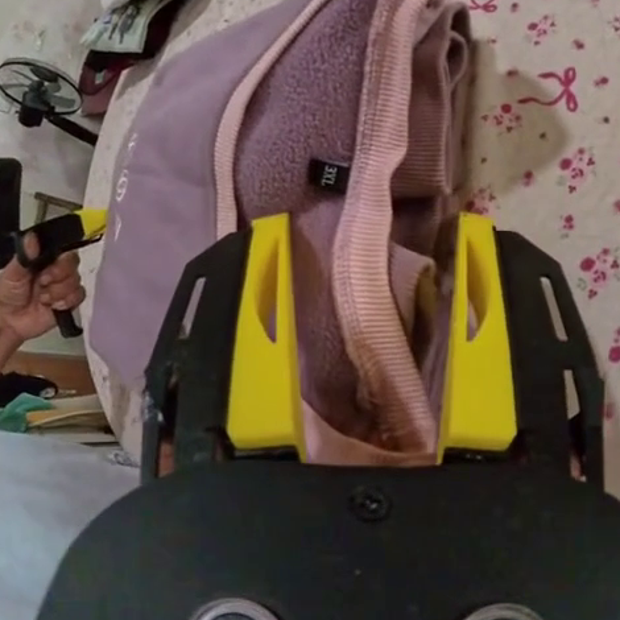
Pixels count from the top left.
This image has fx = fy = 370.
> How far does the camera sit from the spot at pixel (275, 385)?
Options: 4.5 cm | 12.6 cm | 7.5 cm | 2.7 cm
7.5 cm
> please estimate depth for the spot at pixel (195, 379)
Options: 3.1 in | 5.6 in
3.1 in
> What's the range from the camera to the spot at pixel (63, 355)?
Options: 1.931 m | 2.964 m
1.931 m
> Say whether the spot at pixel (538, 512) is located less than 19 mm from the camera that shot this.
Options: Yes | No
No
